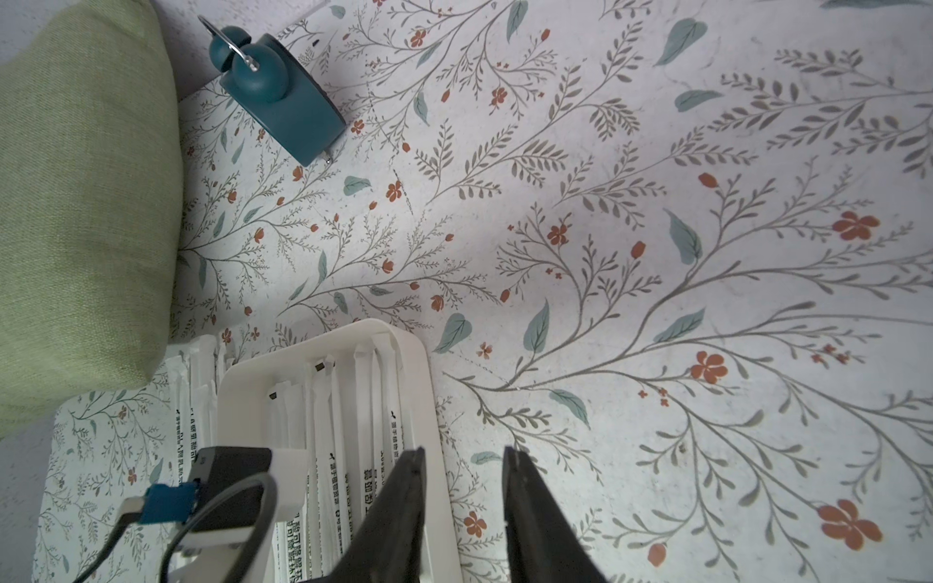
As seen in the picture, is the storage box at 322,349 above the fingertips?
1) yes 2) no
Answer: 1
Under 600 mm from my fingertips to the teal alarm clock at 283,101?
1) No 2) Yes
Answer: 2
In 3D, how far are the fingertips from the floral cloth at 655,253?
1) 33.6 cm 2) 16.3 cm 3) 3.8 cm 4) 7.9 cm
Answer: 2
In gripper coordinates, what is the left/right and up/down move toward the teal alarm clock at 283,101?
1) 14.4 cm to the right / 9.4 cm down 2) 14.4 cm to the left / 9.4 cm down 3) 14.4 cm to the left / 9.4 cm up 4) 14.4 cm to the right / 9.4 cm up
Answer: 3
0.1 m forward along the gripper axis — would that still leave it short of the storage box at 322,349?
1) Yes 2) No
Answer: 1
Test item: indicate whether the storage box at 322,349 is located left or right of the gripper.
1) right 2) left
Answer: 2
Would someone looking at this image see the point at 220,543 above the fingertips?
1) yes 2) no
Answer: 2
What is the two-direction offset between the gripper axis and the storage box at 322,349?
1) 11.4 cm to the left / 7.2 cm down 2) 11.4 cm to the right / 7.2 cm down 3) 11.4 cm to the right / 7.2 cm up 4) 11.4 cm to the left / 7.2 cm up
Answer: 1
